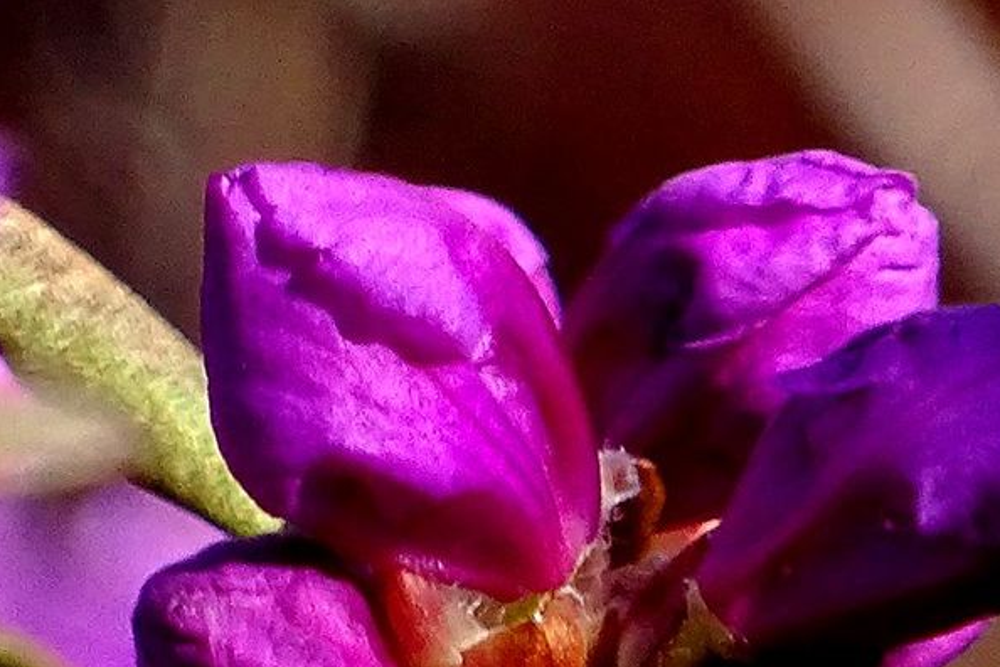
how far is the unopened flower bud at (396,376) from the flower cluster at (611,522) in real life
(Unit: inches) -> 0.4 in
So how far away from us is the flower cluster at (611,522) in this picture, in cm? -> 7.3 cm
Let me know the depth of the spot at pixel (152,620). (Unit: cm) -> 6.6 cm
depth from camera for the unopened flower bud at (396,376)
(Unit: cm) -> 6.7 cm
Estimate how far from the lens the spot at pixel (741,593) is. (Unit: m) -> 0.069 m
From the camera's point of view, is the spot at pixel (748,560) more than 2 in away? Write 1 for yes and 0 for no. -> 1
